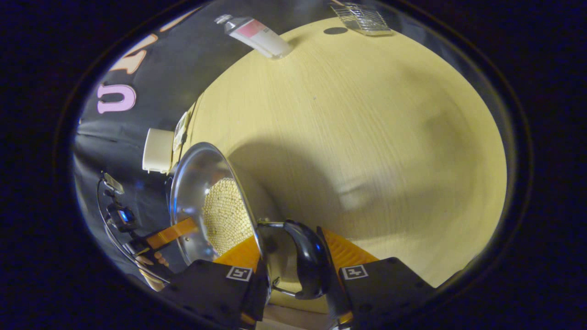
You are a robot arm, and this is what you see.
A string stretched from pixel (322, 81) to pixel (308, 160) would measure 0.134 meters.
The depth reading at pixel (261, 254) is 0.090 meters.
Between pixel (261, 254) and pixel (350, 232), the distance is 0.104 meters.
